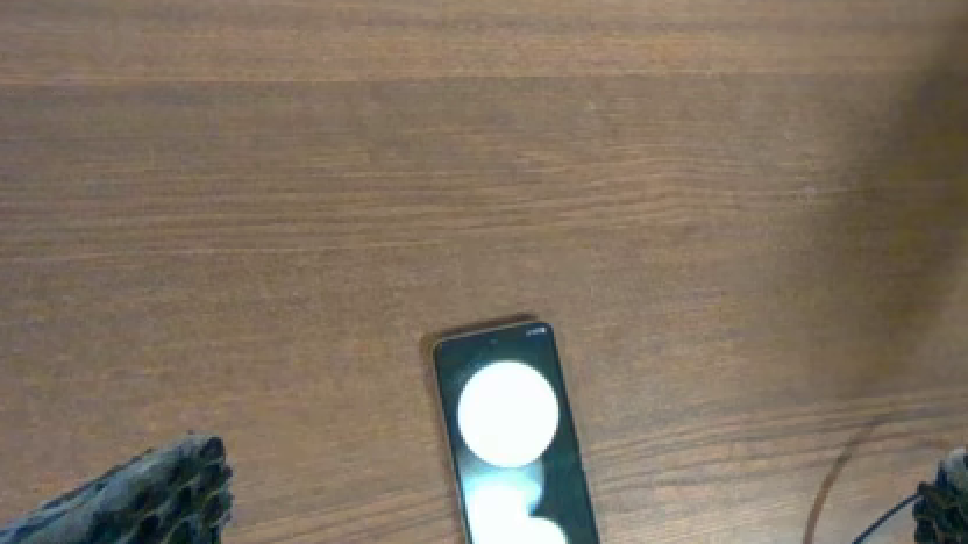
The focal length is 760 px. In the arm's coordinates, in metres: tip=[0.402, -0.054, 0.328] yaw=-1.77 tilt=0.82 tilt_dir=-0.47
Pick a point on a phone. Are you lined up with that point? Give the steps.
Phone: at (506, 405)
Spot straight below the gripper: (411, 480)
Gap right in the picture: about 0.049 m
Gap up in the picture: about 0.040 m
Picture right, in the arm's axes = (cos(yaw), sin(yaw)) = (cos(-1.77), sin(-1.77)) = (-0.198, -0.980)
Picture up, in the arm's axes = (-sin(yaw), cos(yaw)) = (0.980, -0.198)
Move = gap right * picture right + gap up * picture up = 0.049 * (-0.198, -0.980) + 0.040 * (0.980, -0.198) = (0.029, -0.056) m
New position = tip + move = (0.402, -0.054) + (0.029, -0.056) = (0.431, -0.110) m
Distance to move = sqrt(0.029^2 + (-0.056)^2) = 0.063 m
Lined up (within 0.02 m)? 0.063 >= 0.02, so no
